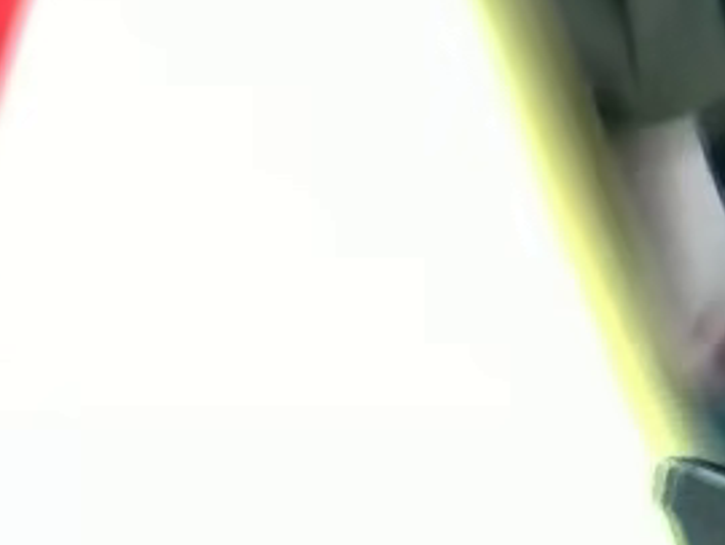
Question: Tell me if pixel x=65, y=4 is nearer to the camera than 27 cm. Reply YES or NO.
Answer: YES

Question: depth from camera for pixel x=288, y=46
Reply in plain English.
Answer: 18.1 cm, roughly.

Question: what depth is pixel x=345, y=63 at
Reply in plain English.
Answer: Pixel x=345, y=63 sits about 18.1 cm away.

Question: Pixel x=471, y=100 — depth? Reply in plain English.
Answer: Roughly 18.2 cm.

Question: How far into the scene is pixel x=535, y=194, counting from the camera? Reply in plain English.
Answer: I'd estimate 17.7 cm.

